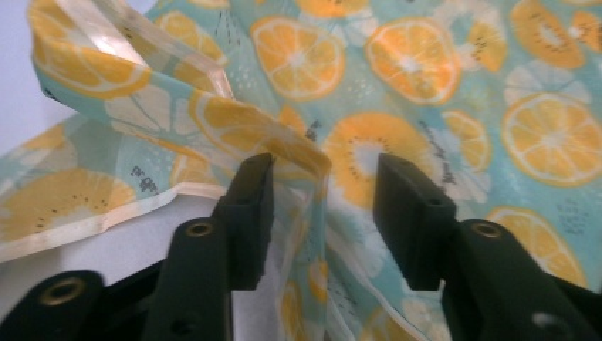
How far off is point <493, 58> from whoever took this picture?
Point <493, 58> sits about 0.161 meters away.
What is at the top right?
It is a teal fabric printed with citrus slices.
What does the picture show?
A black two-fingered gripper is over a teal fabric with a yellow-orange citrus print, which lies partly folded on a white surface.
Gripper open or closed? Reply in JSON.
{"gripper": "open"}
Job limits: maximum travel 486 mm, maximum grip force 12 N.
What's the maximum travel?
The maximum travel is 486 mm.
